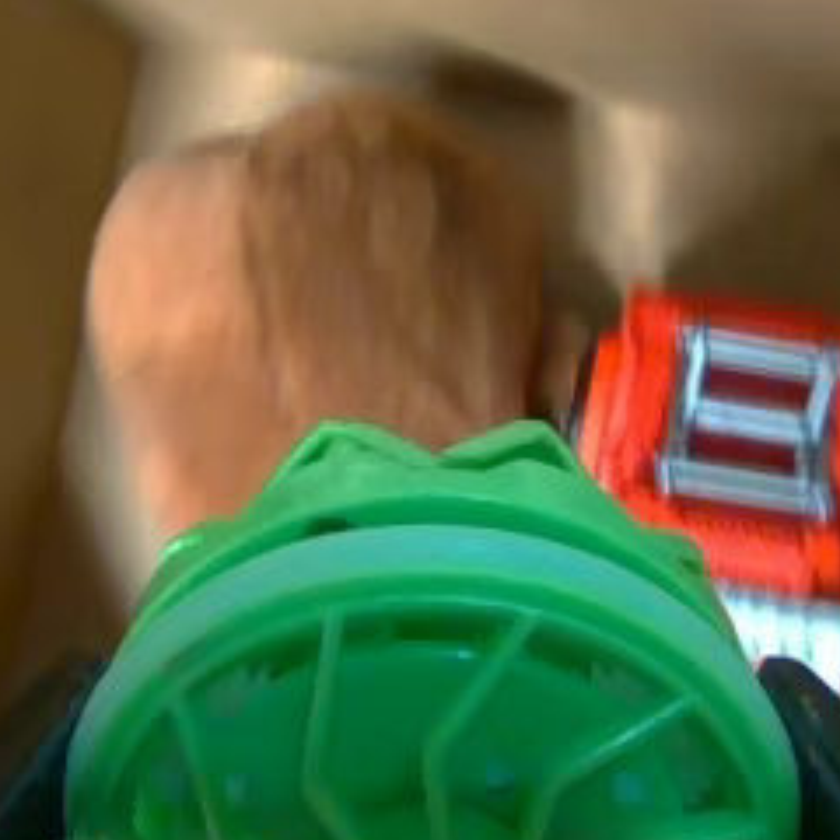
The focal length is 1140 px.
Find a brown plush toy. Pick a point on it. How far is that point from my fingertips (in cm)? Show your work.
Where the fingertips would meet: at (417, 752), depth ~ 9.5 cm
Brown plush toy: at (316, 246), depth ~ 17.3 cm
Forward = object depth - fingertip depth = 17.3 - 9.5 = 7.8 cm
Right of the fingertips ~ -1.6 cm
Down from the fingertips ~ -4.8 cm
Total distance = sqrt(forward**2 + right**2 + down**2) = sqrt(7.8**2 + (-1.6)**2 + (-4.8)**2) = 9.3 cm
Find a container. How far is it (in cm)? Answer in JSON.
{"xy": [838, 134], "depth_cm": 23.9}
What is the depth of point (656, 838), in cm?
7.0
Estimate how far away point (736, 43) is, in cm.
19.4
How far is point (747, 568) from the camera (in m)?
0.181
